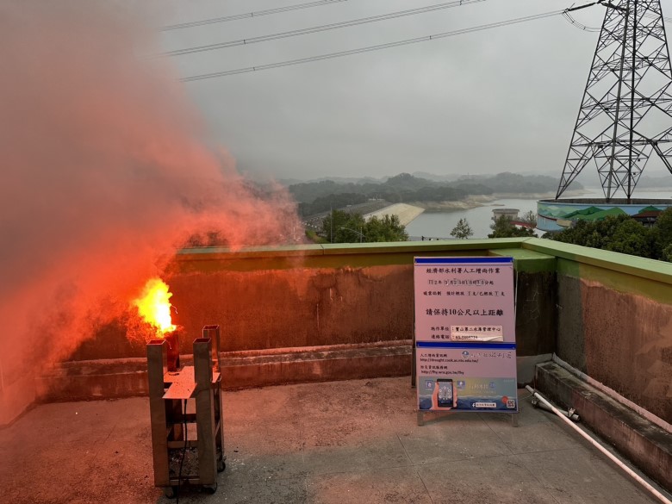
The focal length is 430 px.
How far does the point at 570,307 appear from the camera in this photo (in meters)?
5.08

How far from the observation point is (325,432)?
14.8ft

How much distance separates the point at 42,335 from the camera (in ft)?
16.4

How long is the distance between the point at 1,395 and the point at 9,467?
93 centimetres

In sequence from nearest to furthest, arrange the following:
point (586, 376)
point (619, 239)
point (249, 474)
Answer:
1. point (249, 474)
2. point (586, 376)
3. point (619, 239)

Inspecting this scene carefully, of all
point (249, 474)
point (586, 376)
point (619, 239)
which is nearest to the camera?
point (249, 474)

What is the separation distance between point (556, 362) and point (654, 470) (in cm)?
180

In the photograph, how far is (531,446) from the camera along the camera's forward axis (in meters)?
4.23

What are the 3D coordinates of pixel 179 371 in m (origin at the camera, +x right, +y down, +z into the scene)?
(-1.36, 1.04, 3.78)

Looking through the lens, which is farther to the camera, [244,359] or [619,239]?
[619,239]

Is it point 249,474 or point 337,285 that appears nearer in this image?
point 249,474

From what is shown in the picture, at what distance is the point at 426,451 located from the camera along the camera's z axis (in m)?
4.16

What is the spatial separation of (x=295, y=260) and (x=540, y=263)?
118 inches

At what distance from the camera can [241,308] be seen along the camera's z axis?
18.1ft

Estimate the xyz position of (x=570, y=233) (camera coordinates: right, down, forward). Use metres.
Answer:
(20.22, -1.63, 37.44)

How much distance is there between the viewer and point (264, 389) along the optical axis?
5418mm

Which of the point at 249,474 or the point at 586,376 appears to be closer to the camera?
the point at 249,474

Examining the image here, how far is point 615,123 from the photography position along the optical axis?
146ft

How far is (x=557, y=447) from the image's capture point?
422 centimetres

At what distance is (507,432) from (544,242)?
2.63 meters

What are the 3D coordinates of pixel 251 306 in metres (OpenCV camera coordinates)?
(-1.08, 0.69, 5.53)

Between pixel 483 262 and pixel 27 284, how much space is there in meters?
4.66

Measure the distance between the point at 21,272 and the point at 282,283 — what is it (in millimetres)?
2709
